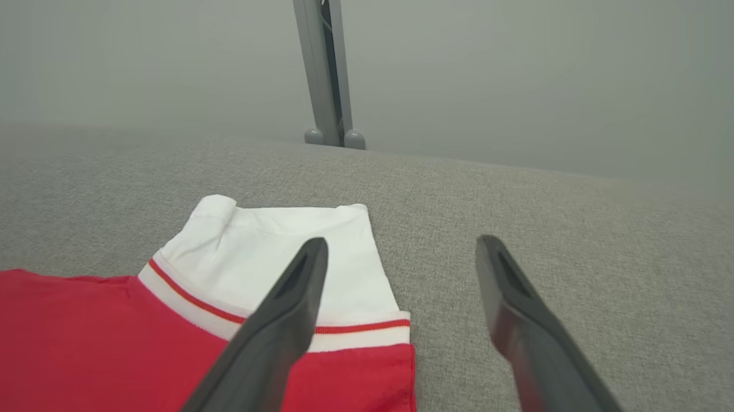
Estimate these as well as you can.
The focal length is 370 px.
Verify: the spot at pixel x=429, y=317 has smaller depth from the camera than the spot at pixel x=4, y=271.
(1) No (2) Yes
(2)
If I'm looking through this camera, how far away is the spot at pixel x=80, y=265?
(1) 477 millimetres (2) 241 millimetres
(2)
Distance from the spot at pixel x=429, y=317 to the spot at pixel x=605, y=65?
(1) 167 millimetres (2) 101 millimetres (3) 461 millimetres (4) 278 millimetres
(3)
